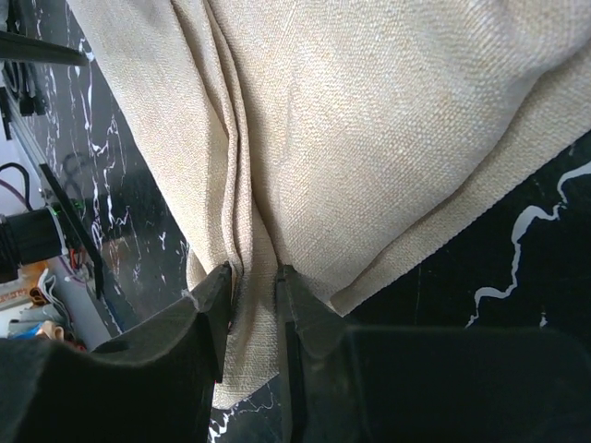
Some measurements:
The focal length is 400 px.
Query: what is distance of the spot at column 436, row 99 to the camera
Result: The depth is 9.1 cm.
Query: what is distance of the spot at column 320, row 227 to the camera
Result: The depth is 12.6 cm.
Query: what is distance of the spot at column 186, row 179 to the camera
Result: The depth is 16.1 cm.
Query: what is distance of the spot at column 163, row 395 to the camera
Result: The depth is 6.3 cm.
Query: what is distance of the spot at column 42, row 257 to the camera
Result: The depth is 45.5 cm.
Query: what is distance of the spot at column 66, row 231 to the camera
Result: The depth is 45.5 cm.
